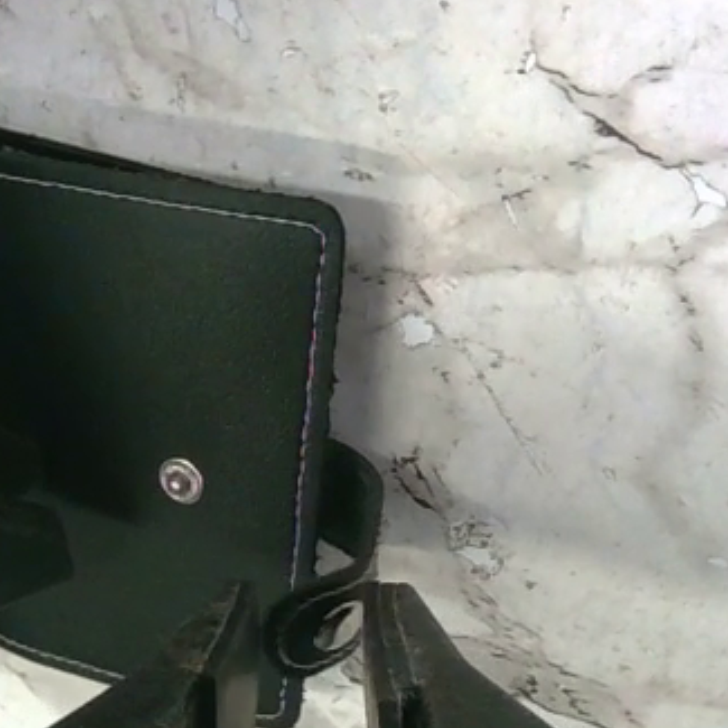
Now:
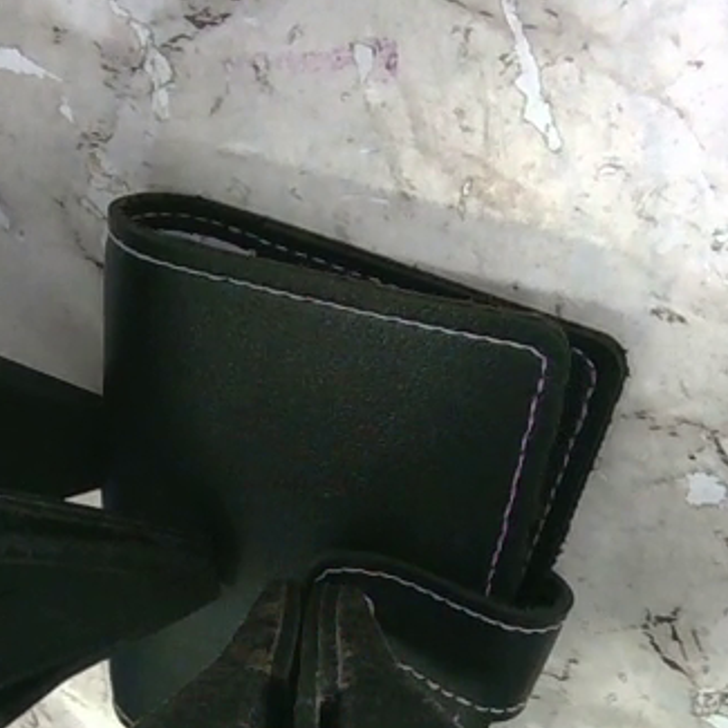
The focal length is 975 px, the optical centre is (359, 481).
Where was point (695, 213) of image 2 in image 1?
[362, 81]
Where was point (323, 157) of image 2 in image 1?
[63, 71]
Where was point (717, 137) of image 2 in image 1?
[366, 13]
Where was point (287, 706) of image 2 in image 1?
on the gripper
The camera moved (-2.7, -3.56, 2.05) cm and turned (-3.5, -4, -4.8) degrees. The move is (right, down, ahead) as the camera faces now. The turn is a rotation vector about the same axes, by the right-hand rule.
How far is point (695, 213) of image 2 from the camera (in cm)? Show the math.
In image 1: (362, 81)
Lens distortion: small
Corrected for the turn = (362, 81) rotated by (3.5, 4, 4.8) degrees = (468, 12)
Disparity in x = 468 − 695 = -227 px
Pixels from centre = 468 − 359 = 109 px
Depth = (focal length × move right − pixels from centre × move ahead) / disparity = (975 × (-2.7) − 109 × 2.05) / (-227) = (-2632.5 − 223.45) / (-227) = -2855.95 / (-227) = 12.6 cm
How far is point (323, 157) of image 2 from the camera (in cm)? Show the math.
In image 1: (63, 71)
Lens distortion: small
Corrected for the turn = (63, 71) rotated by (3.5, 4, 4.8) degrees = (166, -14)
Disparity in y = -14 − 157 = -171 px
Pixels from centre = -14 − 481 = -495 px
Depth = (focal length × move down − pixels from centre × move ahead) / disparity = (975 × (-3.56) − (-495) × 2.05) / (-171) = (-3471 − (-1014.75)) / (-171) = -2456.25 / (-171) = 14.4 cm
